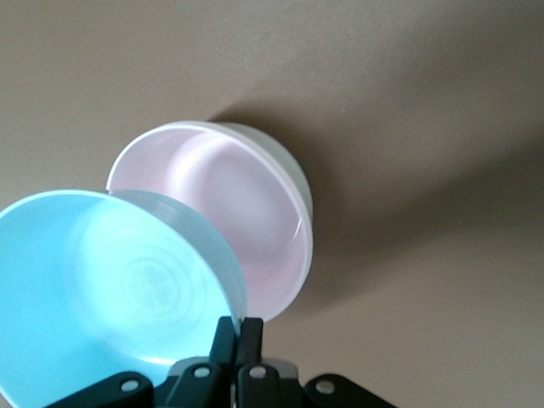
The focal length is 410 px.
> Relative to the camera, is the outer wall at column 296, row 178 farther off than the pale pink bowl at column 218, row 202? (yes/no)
No
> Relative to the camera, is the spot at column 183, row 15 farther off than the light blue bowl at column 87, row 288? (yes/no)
Yes
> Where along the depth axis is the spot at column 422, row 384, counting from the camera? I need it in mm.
Roughly 266 mm
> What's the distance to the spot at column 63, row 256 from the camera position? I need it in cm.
Roughly 18.8 cm
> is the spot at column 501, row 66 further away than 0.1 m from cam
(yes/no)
Yes
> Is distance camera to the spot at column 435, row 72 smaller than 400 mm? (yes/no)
Yes
